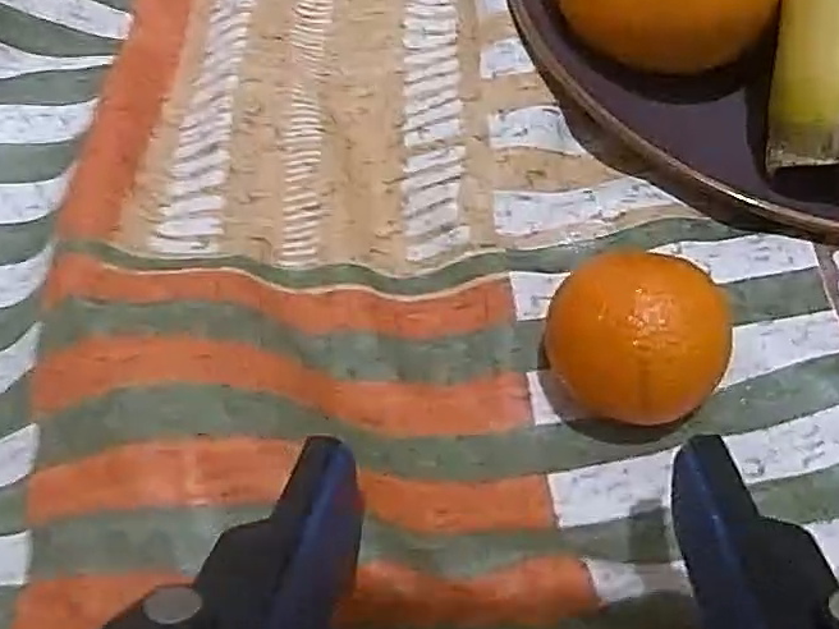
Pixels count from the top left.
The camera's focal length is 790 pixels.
Input: If I push the purple plate at pixel column 645, row 128 from its right side, will it move toward the centre or away from the centre of the photo?
Output: Toward the centre
Input: Swinging the camera to the right, is the small mandarin at pixel column 637, row 338 lost from view later or earlier than the middle of the current shot?
Output: Later
